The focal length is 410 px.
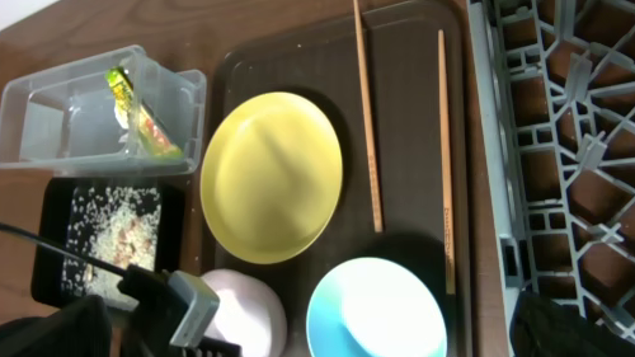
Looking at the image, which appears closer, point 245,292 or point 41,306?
point 245,292

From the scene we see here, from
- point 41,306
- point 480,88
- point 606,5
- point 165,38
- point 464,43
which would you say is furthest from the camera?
point 41,306

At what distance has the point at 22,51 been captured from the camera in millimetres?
804

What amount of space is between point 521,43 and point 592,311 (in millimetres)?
214

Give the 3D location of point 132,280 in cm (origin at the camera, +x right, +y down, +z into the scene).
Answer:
(-14.2, 7.8, 30.9)

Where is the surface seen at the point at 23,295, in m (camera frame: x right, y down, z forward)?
(-0.499, 0.198, 0.675)

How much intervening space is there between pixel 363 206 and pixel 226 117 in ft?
0.706

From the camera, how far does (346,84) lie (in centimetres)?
43.3

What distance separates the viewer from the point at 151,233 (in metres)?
0.540

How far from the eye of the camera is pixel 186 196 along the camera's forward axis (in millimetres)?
523

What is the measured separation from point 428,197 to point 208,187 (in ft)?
0.831

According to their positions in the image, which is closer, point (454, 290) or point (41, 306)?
point (454, 290)

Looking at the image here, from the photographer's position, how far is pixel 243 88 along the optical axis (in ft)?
1.645

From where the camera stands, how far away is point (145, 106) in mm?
457

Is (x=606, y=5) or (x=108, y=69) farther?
(x=108, y=69)

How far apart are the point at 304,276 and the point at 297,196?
0.273 ft

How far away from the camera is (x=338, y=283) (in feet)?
1.207

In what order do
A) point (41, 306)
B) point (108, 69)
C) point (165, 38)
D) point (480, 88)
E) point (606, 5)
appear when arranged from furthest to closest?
point (41, 306), point (165, 38), point (108, 69), point (606, 5), point (480, 88)

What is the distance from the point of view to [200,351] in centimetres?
33.2

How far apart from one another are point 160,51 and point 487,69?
48.0cm

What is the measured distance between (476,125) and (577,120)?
7.5cm

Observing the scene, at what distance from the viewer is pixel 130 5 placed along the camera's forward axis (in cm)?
64.6

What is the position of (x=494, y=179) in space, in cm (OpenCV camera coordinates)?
(11.1, 0.1, 26.1)
